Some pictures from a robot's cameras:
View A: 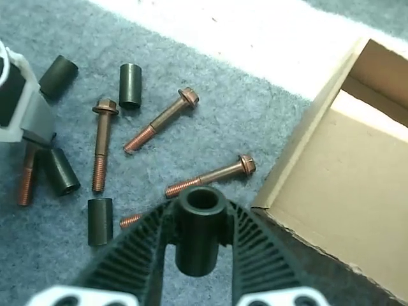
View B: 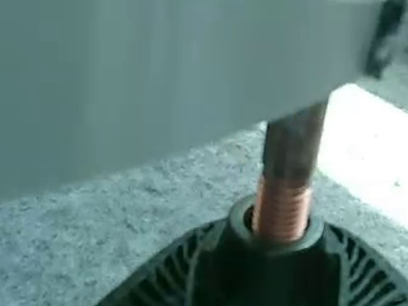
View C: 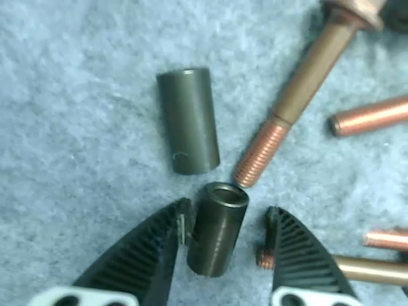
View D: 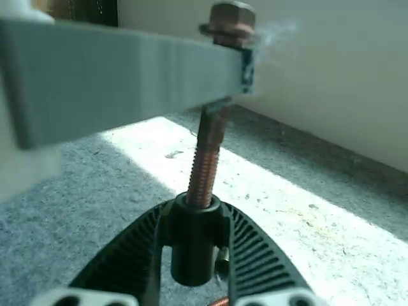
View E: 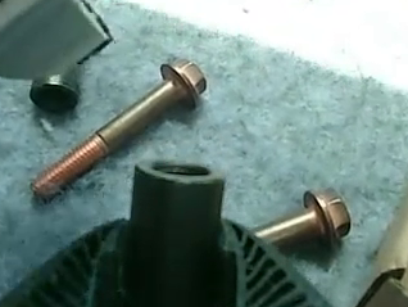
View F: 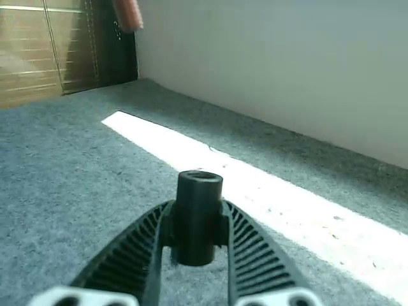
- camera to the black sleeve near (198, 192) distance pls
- 11.6 centimeters
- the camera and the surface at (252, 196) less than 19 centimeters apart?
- No
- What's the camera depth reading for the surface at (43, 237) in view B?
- 27.6 centimeters
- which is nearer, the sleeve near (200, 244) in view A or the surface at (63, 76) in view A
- The sleeve near (200, 244) in view A
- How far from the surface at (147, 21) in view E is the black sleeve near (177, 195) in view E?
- 15.1 centimeters
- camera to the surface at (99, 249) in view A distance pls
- 22.6 centimeters
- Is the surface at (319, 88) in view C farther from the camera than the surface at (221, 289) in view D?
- No
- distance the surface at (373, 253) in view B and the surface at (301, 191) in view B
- 2.0 centimeters
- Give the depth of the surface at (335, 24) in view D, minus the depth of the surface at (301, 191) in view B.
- 30.5 centimeters
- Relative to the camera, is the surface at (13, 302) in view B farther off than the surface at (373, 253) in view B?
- Yes
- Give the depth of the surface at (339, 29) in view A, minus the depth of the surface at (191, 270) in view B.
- 16.3 centimeters
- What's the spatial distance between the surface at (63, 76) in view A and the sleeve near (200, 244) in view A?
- 19.8 centimeters
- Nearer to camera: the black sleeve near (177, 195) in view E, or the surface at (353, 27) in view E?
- The black sleeve near (177, 195) in view E
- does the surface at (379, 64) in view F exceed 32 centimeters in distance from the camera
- Yes
